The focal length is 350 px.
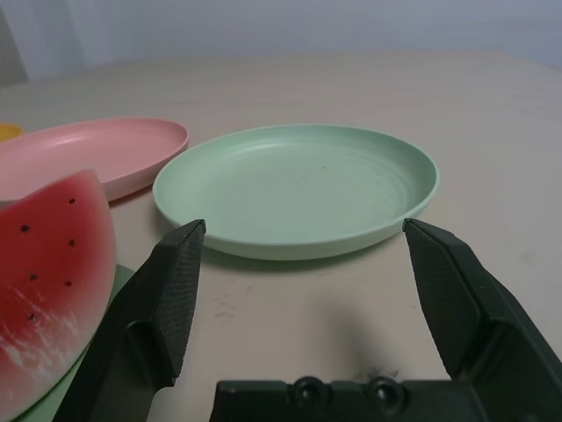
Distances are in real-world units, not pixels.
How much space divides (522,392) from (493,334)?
11 millimetres

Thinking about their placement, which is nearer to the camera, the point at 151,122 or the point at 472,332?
the point at 472,332

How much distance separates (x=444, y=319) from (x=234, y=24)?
81.4 centimetres

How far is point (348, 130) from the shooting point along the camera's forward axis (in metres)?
0.298

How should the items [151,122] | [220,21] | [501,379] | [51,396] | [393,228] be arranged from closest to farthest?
[501,379]
[51,396]
[393,228]
[151,122]
[220,21]

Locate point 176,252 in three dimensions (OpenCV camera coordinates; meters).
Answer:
(-0.029, 0.012, 0.099)

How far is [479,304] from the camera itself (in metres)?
0.077

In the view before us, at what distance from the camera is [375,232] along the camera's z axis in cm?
17.4

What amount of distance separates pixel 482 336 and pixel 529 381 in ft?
0.036

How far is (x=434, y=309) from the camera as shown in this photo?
98mm

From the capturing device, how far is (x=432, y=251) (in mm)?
102

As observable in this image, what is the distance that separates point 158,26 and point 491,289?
86.9cm

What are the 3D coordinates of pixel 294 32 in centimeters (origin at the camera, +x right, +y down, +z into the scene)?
(4.1, -39.8, 76.8)

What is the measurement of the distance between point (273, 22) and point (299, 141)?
56.8 cm

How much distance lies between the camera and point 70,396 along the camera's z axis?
0.064m

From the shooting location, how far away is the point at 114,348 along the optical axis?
72mm

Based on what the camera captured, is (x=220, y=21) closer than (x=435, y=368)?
No

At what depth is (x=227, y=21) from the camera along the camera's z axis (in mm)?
759

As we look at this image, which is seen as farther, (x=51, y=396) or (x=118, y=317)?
(x=51, y=396)

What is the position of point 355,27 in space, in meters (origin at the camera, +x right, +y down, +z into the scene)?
(0.176, -0.407, 0.764)

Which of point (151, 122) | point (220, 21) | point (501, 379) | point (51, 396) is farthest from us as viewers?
point (220, 21)

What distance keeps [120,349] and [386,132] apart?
1.086 ft

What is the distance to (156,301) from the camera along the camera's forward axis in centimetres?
8.3
